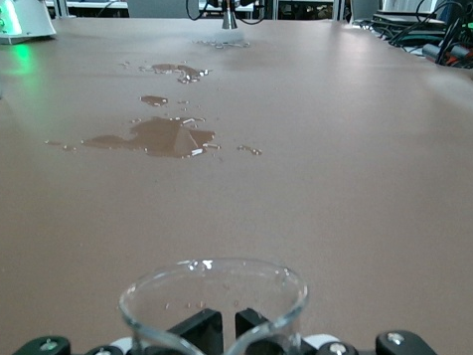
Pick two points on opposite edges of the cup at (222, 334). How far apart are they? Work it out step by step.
Actual span: about 5.0 cm
Endpoints: (132, 334), (299, 334)
Span in pixels = 299 - 132 = 167 px
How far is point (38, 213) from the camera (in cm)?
28.4
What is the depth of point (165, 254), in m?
0.247
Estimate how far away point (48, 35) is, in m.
1.013
